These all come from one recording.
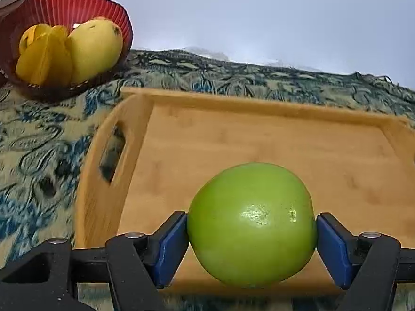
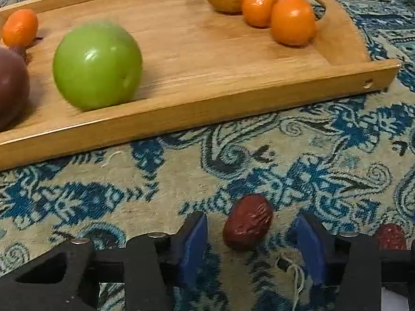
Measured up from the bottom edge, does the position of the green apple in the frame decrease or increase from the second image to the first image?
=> Decrease
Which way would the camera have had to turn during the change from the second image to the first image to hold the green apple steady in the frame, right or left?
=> Right
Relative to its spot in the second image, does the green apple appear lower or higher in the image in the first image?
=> Lower
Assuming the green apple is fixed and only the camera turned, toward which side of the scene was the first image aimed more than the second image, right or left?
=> Left
